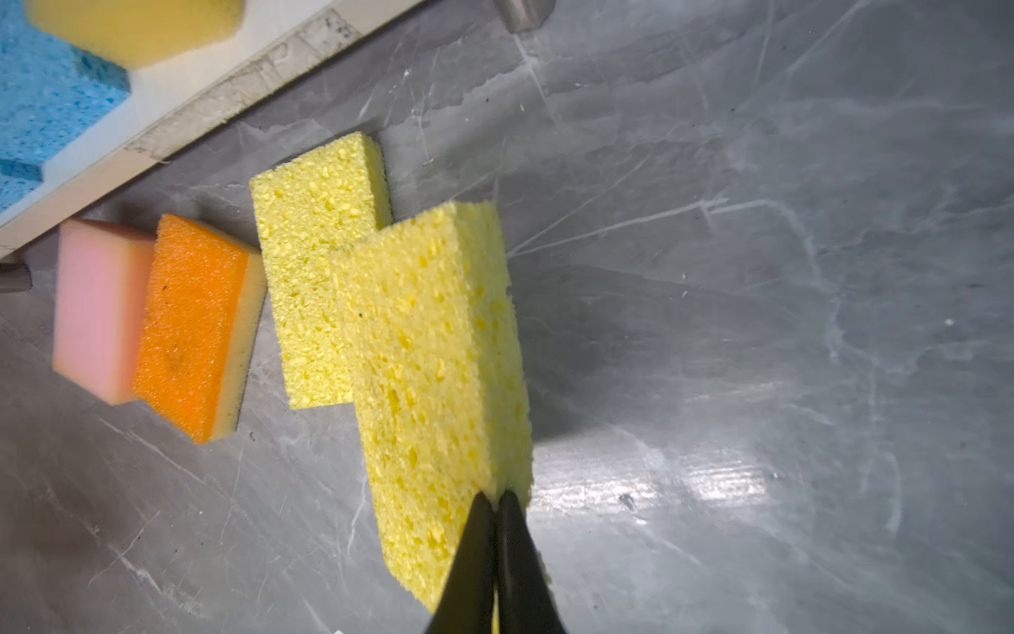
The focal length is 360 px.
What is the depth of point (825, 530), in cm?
13.3
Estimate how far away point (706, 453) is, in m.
0.14
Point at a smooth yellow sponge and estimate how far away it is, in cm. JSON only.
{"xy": [135, 34], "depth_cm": 12.3}
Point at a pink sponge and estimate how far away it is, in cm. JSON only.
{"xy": [103, 269], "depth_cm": 21.7}
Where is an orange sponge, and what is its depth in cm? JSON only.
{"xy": [206, 287], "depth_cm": 20.2}
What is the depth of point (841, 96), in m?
0.12
